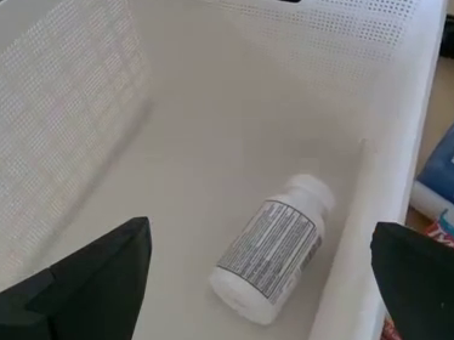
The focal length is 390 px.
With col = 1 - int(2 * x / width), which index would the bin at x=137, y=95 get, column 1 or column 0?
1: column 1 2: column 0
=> 1
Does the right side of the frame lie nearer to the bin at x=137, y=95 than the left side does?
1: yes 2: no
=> 2
